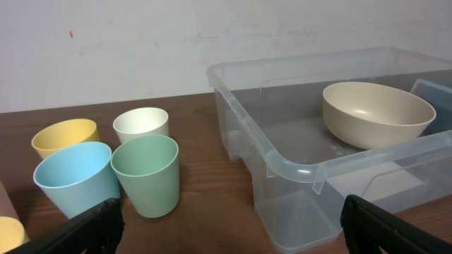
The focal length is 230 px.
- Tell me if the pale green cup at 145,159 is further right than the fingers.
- No
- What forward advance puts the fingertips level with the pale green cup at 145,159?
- 18.7 cm from the fingertips.
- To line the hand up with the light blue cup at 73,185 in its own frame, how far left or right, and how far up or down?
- Shift 15.6 cm to the left and 8.2 cm down.
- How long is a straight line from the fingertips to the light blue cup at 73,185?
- 20.7 cm.
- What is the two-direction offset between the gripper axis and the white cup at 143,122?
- The sideways and vertical offset from the gripper's axis to the white cup at 143,122 is 13.3 cm to the left and 8.1 cm down.
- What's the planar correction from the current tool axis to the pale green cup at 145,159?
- The sideways and vertical offset from the gripper's axis to the pale green cup at 145,159 is 11.1 cm to the left and 10.3 cm down.
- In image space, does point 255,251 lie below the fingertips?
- Yes.
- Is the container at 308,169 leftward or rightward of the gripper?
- Going by the photo, right.
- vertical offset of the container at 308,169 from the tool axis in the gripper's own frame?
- The TCP, moving up or down in the tool frame to center on the container at 308,169, needs to go 2.6 cm down.
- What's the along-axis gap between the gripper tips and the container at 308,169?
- Still 6.3 cm.
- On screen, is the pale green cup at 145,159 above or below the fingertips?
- The pale green cup at 145,159 appears above the fingertips in the frame.
